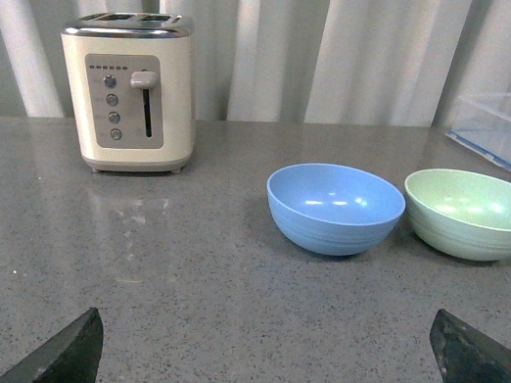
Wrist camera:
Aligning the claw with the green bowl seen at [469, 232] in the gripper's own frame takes 0.208 meters to the right and 0.097 meters down.
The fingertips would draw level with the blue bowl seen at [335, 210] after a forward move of 0.318 meters.
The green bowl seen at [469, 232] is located 0.322 meters from the end effector's fingertips.
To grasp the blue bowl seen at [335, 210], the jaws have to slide right.
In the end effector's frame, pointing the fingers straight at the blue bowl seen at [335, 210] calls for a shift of 0.113 meters to the right and 0.119 meters down.
